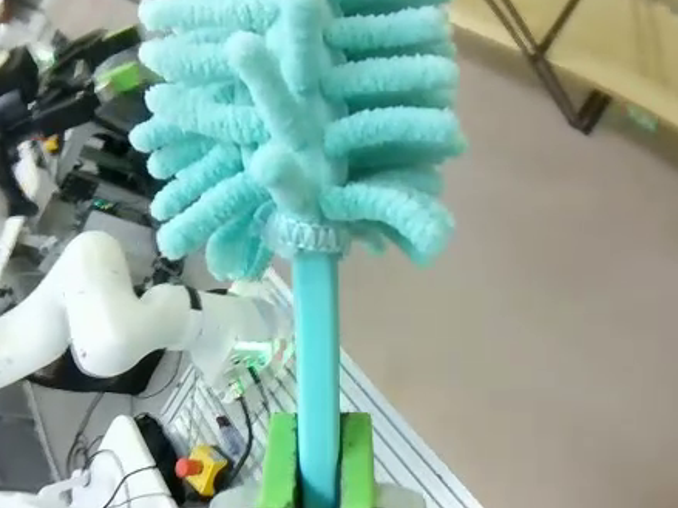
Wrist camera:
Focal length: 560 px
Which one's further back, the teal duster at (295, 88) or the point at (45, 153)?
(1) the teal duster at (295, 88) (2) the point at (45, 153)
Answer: 2
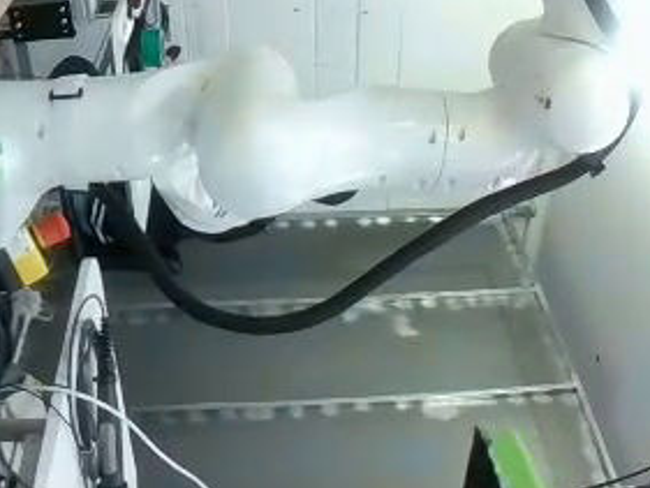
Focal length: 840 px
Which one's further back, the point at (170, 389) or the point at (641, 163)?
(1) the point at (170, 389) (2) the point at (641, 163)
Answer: 1
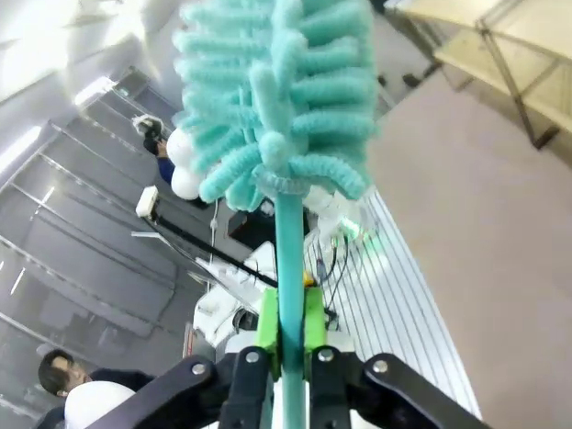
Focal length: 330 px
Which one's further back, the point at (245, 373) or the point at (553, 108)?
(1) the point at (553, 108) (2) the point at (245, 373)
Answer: 1
